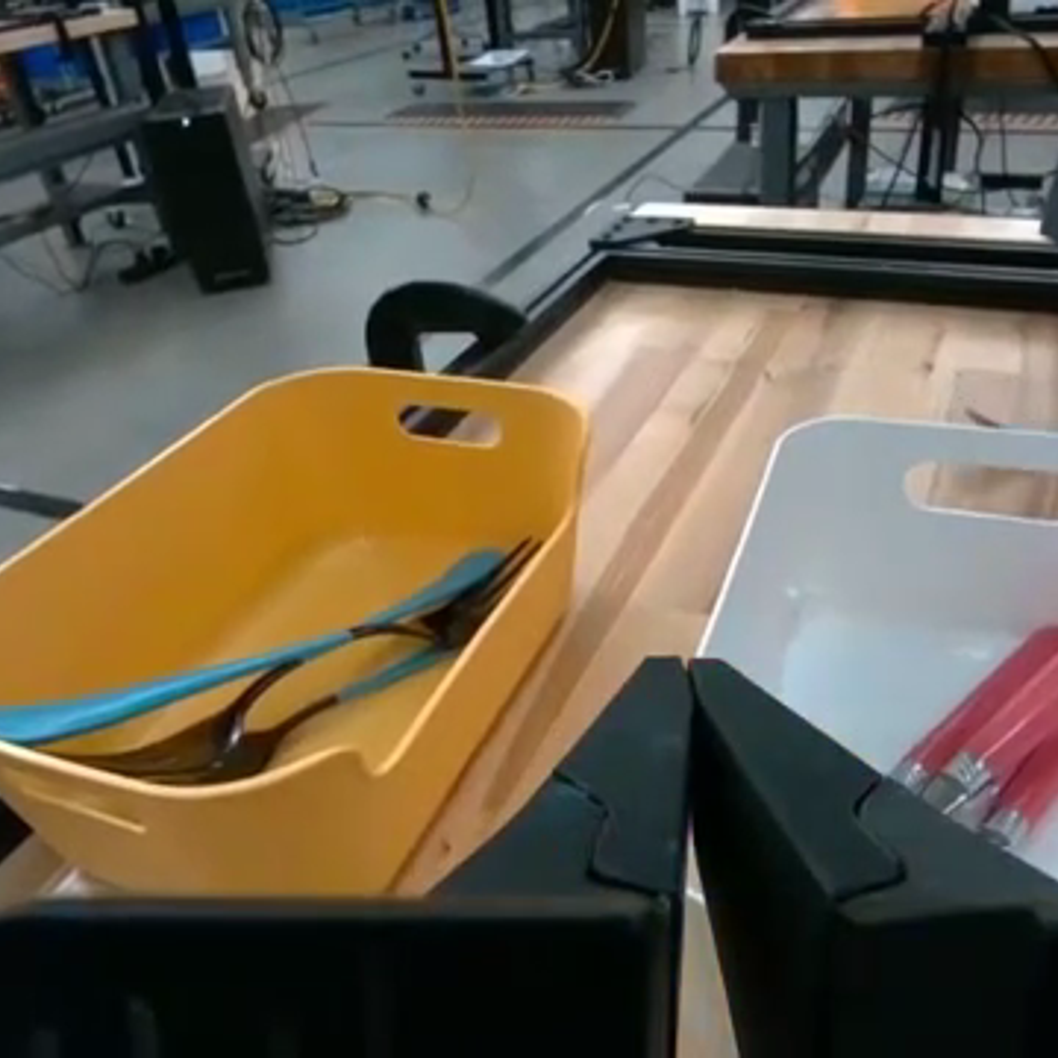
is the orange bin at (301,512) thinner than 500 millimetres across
yes
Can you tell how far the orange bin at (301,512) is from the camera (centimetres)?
39.7 centimetres
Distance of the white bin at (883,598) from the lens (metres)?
0.342 metres
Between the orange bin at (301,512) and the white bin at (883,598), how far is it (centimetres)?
23.5 centimetres
